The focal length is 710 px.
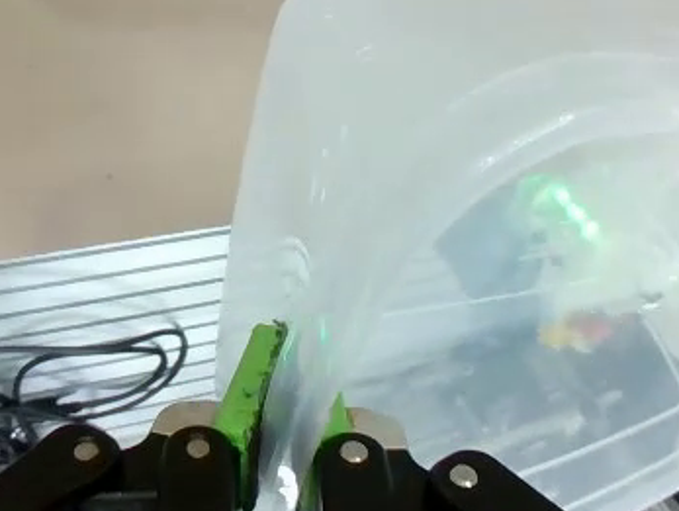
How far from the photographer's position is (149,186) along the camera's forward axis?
354 millimetres

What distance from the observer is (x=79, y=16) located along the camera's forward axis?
0.273 m

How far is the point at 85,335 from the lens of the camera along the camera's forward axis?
0.620 metres

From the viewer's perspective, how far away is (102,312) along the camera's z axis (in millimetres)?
612

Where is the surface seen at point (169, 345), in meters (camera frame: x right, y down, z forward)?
(-0.166, 0.090, 0.682)

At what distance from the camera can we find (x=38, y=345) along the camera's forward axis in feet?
1.967

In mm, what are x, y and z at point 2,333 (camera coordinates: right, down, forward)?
(-293, 73, 572)

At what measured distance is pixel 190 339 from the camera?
27.19 inches

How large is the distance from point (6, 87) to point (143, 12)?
69 millimetres

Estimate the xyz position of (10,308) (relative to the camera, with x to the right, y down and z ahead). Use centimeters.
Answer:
(-27.8, 4.9, 55.9)

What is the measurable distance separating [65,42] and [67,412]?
501mm

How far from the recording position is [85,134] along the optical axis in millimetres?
315

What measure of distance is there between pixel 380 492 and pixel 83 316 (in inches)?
21.74

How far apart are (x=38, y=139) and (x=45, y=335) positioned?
1.121 feet

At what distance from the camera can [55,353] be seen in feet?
2.013

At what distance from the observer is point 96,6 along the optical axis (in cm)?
27.4
